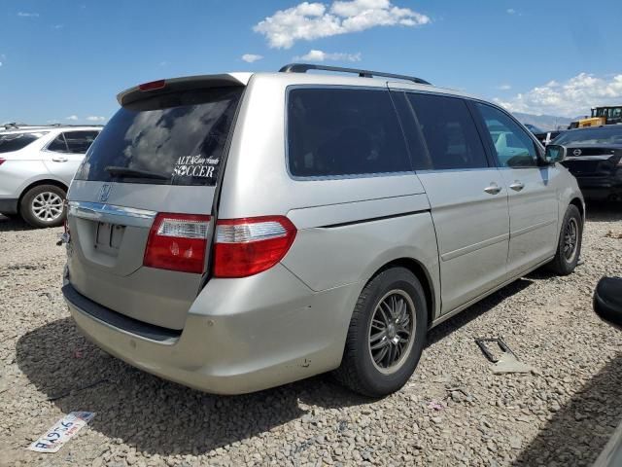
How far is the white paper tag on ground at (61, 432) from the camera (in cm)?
266.8
